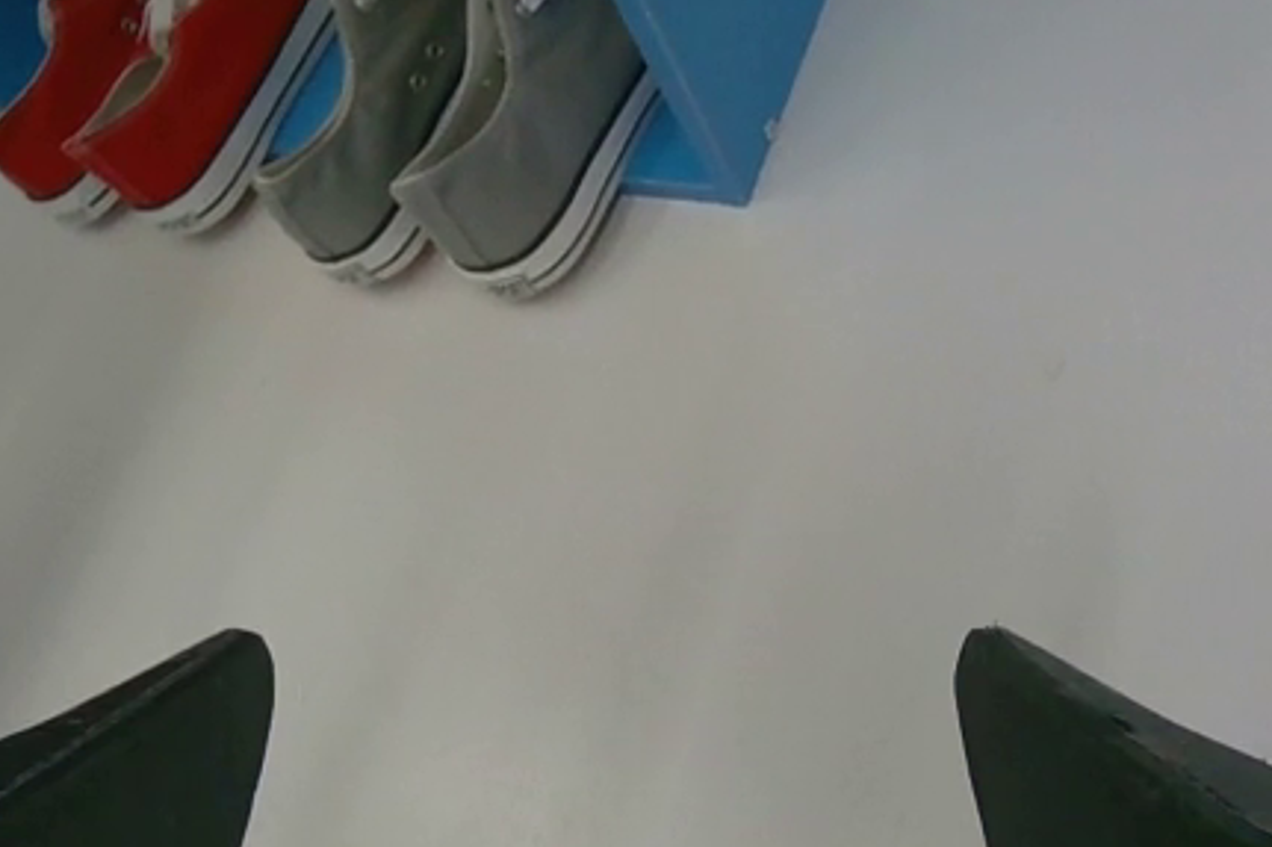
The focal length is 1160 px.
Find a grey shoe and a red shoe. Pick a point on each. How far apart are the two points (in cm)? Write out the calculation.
Grey shoe: at (512, 187), depth ≈ 46.8 cm
Red shoe: at (178, 137), depth ≈ 57.1 cm
Gap across the image ≈ 18.5 cm
Depth gap = 57.1 - 46.8 = 10.3 cm
Distance = √(gap across the image² + depth gap²) = √(18.5² + 10.3²) = 21.2 cm
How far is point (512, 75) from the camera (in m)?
0.47
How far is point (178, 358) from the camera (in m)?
0.59
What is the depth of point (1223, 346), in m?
0.40
